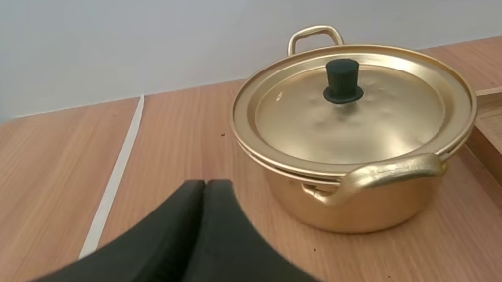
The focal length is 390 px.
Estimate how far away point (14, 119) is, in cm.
51.6
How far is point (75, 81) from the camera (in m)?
0.50
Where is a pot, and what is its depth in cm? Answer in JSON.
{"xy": [354, 127], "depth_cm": 25.2}
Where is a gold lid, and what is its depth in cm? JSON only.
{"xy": [416, 108], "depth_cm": 26.0}
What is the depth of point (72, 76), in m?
0.49
